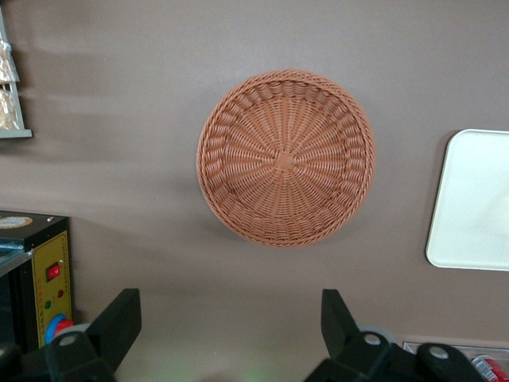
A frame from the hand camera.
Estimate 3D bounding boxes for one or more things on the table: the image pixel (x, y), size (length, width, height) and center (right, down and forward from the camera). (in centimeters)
1. round wicker basket: [285, 157]; [28.2, 28.1, 6.0]; [5.1, -5.1, 53.4] cm

